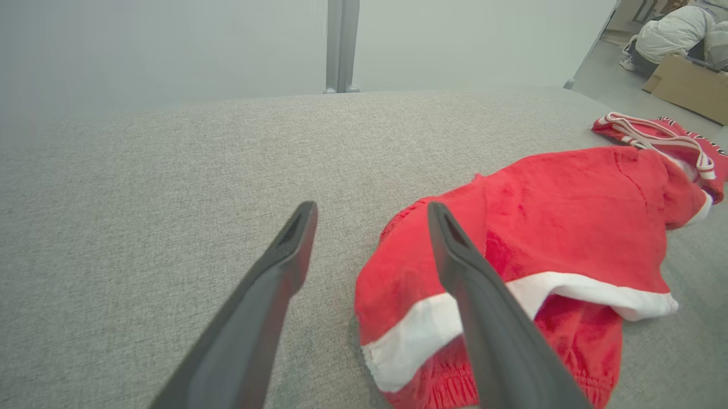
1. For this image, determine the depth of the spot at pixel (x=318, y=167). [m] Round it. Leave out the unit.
0.26
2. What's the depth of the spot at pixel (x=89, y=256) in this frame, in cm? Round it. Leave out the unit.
17
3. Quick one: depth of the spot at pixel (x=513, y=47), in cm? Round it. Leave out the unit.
85
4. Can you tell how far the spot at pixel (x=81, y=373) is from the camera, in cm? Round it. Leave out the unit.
13
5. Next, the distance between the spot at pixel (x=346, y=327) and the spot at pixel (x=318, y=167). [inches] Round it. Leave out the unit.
6
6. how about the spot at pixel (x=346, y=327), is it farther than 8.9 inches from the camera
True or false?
False.
